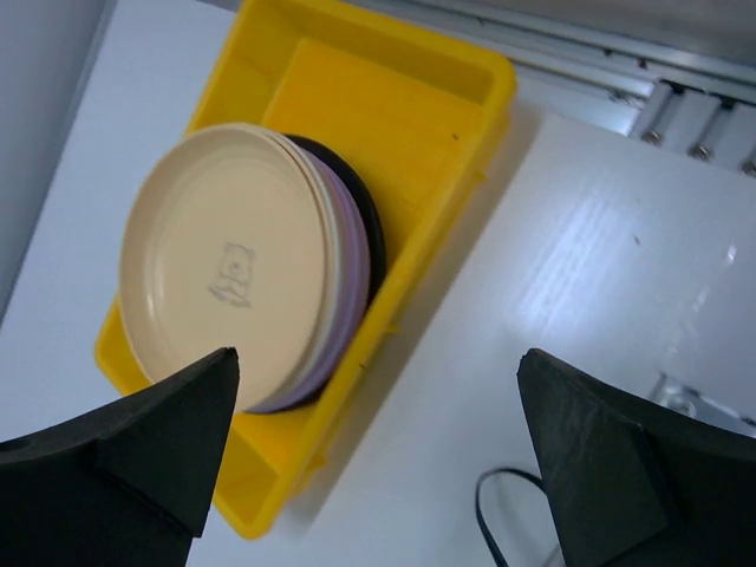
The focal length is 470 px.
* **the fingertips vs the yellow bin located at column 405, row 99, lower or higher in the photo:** lower
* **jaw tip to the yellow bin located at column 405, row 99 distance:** 271mm
